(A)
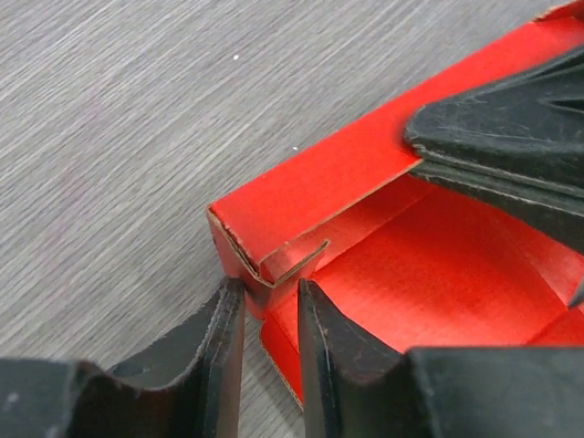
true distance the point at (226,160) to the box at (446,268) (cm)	11.3
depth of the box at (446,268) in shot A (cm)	19.6
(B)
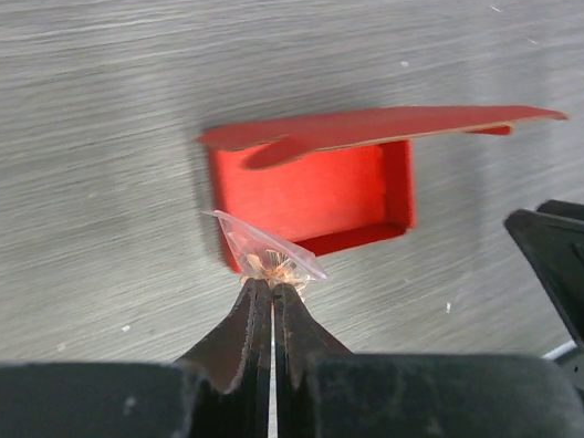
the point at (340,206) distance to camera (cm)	29.6
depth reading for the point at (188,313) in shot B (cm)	26.0
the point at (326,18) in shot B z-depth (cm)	27.4
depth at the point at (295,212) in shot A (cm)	12.3
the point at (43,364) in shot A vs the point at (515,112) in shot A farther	point at (515,112) in shot A
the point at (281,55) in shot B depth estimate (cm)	26.4
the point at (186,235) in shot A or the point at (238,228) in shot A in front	point at (238,228) in shot A
